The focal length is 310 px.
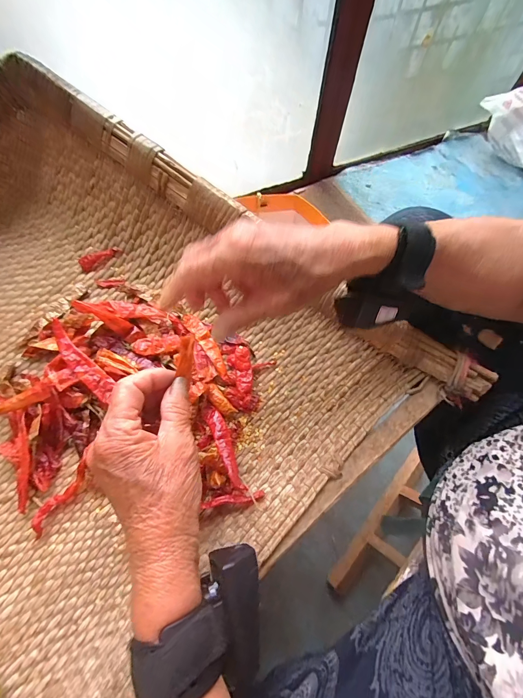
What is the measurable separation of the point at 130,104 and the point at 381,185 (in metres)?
0.776

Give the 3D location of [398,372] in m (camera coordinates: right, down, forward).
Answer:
(0.141, 0.024, 0.322)

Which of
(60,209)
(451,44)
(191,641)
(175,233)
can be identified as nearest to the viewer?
(191,641)

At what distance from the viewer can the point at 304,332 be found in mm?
350

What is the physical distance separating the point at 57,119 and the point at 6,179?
12.4 centimetres

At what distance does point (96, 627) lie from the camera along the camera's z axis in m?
0.256

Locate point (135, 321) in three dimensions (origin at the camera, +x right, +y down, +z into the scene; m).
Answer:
(-0.142, -0.031, 0.353)

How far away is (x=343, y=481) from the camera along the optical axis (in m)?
0.295

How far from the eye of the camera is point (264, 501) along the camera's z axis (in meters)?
0.285

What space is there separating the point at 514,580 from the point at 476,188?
1.206 metres

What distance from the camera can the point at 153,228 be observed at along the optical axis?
39.1cm

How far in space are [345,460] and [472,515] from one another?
10.6cm

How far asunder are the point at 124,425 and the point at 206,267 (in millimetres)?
114

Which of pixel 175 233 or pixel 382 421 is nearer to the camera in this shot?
pixel 382 421

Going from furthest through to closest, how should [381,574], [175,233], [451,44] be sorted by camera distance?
[451,44], [381,574], [175,233]

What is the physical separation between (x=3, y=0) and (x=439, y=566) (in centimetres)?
103.2

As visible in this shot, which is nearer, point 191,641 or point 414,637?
point 191,641

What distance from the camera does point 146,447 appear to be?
198 millimetres

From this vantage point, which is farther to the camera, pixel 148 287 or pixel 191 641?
pixel 148 287

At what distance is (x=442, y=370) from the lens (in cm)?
31.1

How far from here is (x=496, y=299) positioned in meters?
0.271

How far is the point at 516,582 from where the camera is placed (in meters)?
0.204

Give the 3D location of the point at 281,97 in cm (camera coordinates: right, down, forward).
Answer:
(5.4, -67.6, 84.2)
